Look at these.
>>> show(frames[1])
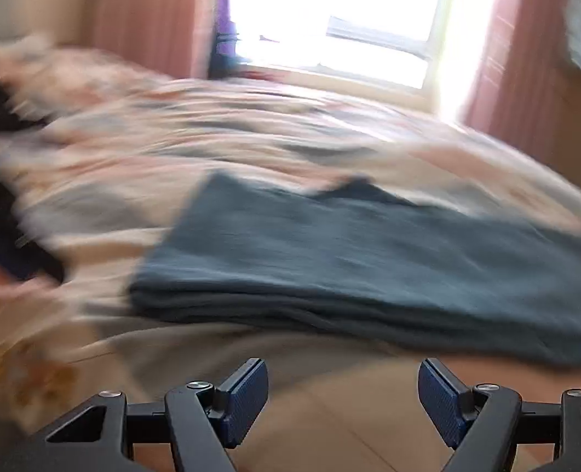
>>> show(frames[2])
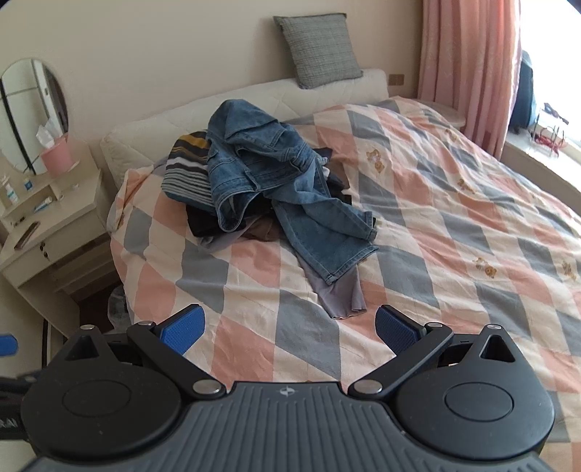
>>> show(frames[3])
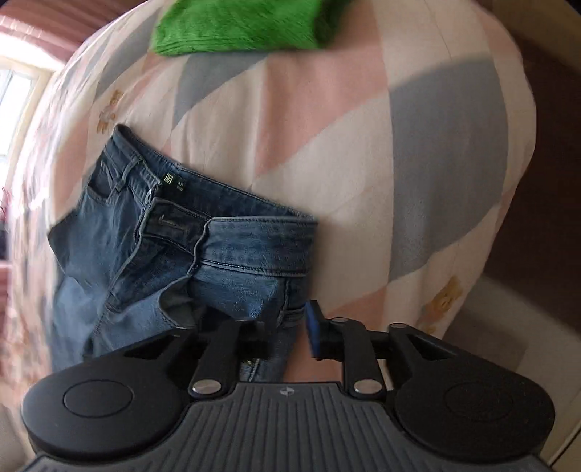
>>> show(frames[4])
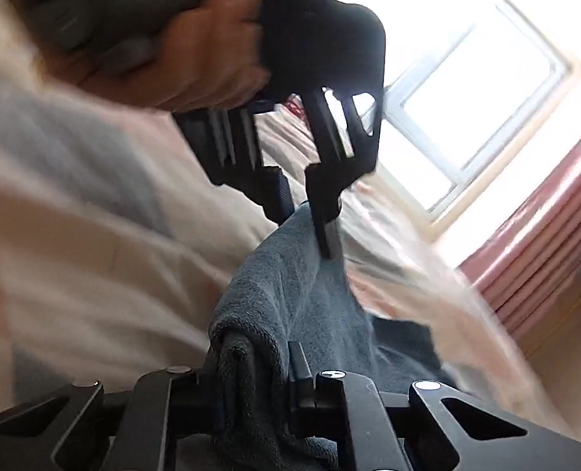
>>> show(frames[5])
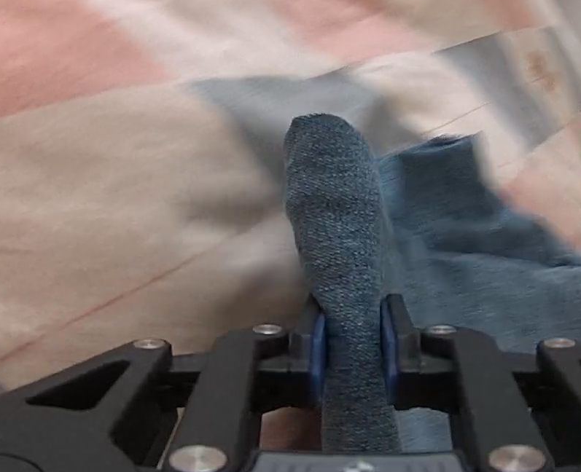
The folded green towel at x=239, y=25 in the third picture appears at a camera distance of 21 centimeters.
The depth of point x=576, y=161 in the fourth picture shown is 177 centimeters.
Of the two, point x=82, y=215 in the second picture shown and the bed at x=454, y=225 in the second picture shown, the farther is point x=82, y=215 in the second picture shown.
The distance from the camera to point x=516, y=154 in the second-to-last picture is 245 centimeters.
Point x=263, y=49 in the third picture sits 23 centimeters from the camera.
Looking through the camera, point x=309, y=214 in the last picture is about 16 centimeters away.
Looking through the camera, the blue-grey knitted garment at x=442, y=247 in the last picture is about 27 centimeters away.
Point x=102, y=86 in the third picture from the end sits 39 centimeters from the camera.
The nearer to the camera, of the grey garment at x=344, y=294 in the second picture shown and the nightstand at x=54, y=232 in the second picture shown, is the grey garment.
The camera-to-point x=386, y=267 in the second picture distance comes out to 58 centimeters.
